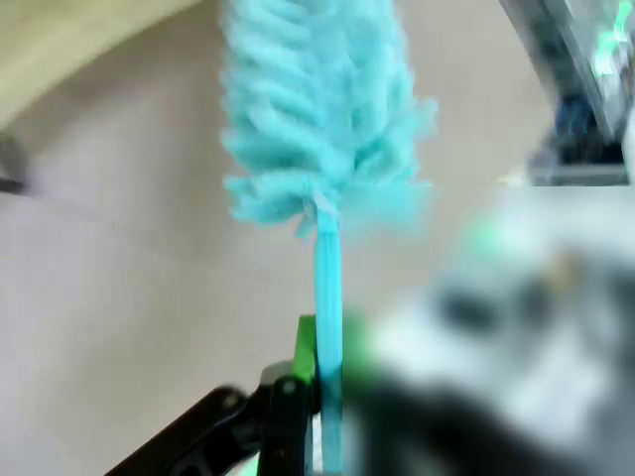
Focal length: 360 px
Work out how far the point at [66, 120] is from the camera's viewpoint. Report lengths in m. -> The camera is 0.241 metres from the point at [66, 120].
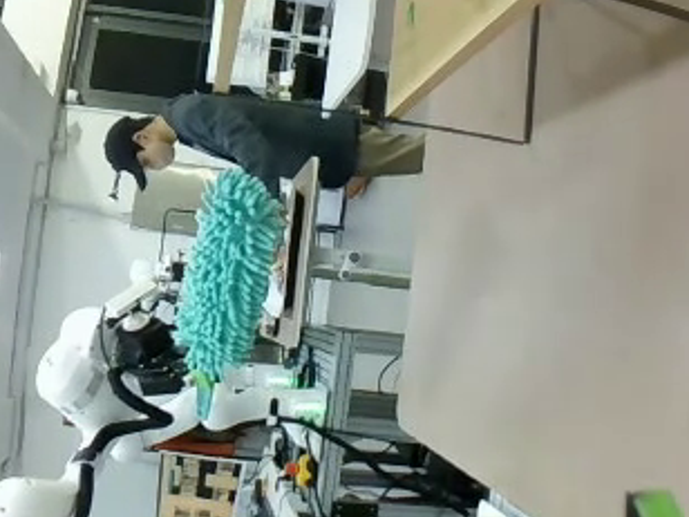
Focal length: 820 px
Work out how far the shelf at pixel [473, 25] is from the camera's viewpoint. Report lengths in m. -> The camera is 0.558 metres from the shelf at pixel [473, 25].
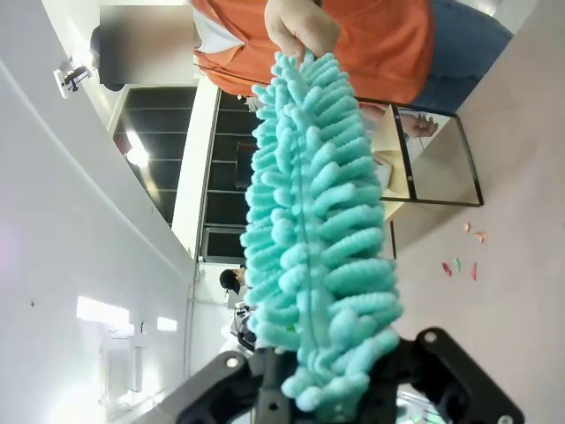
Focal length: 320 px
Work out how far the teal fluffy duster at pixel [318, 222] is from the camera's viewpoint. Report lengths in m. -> The camera is 0.115 metres from the teal fluffy duster at pixel [318, 222].
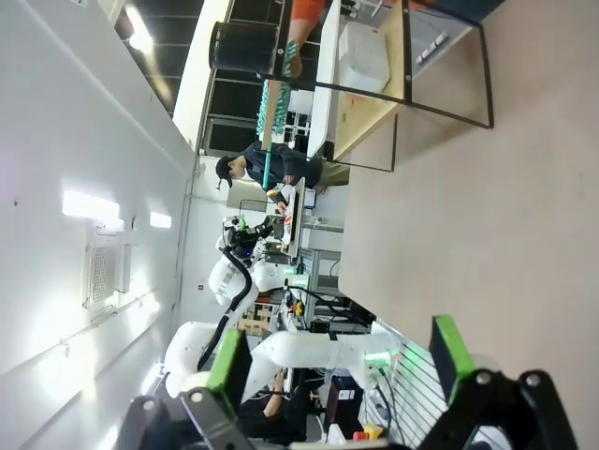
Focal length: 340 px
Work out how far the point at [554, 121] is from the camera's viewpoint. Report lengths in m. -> The camera is 0.309 metres from the point at [554, 121].
